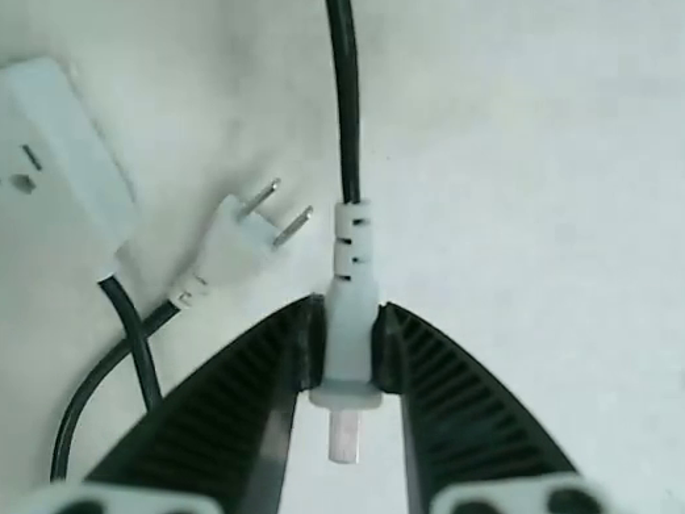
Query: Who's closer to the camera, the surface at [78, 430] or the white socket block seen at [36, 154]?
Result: The white socket block seen at [36, 154].
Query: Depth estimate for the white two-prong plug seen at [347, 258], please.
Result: Approximately 12.9 centimetres.
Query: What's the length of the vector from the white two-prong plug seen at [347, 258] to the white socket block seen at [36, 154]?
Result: Approximately 7.8 centimetres.
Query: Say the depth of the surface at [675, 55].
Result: Approximately 13.8 centimetres.
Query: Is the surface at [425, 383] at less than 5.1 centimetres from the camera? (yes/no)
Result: No.
